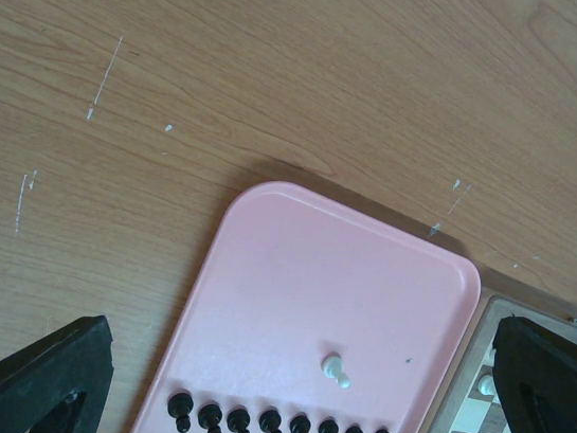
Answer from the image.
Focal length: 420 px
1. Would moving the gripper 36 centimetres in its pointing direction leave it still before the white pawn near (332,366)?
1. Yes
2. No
2
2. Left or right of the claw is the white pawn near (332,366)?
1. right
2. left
1
